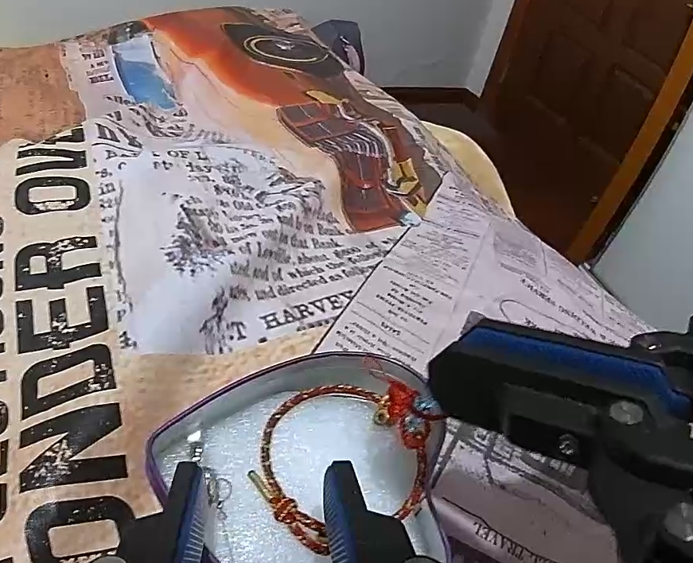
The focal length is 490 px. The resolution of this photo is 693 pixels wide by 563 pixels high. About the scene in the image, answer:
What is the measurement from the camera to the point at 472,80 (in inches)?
81.07

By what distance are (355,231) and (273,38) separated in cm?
41.9

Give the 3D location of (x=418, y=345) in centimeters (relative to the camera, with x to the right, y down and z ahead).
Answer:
(3.4, 2.9, 22.3)

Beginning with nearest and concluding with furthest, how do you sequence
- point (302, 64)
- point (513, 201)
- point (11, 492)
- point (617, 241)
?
point (11, 492)
point (302, 64)
point (617, 241)
point (513, 201)

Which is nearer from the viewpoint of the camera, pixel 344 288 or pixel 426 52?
pixel 344 288

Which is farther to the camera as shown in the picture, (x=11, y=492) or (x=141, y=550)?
(x=11, y=492)

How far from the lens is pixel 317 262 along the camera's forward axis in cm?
26.2

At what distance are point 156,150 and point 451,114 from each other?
6.490 ft

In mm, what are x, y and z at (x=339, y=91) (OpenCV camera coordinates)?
(-2, -218, 531)

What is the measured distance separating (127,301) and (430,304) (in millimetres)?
143

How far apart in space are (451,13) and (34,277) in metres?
1.975

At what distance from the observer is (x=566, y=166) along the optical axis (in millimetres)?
1779

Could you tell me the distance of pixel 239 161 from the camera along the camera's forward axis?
294 mm

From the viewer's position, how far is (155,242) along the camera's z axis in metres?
0.215

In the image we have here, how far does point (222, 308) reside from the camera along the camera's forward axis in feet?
0.678

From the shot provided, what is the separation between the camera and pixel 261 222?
247mm

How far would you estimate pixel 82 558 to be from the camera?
12.2cm

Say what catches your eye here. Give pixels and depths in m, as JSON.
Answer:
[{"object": "heart-shaped tin", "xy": [161, 435], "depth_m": 0.135}, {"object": "brown door", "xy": [625, 41], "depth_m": 1.400}, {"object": "newspaper-print cloth", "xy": [251, 256], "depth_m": 0.228}]
